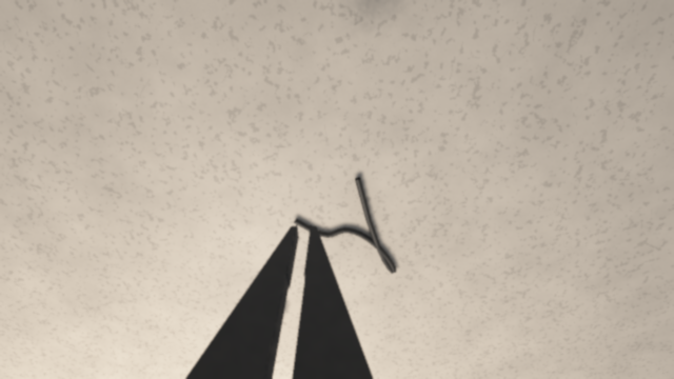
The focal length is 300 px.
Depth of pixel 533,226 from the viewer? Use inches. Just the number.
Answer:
11.3
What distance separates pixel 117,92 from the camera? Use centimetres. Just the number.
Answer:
23.0
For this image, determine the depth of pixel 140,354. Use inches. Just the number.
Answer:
16.4
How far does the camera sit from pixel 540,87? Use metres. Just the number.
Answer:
0.221
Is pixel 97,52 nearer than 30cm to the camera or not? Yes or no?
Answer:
yes
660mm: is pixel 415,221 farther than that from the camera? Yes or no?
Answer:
no
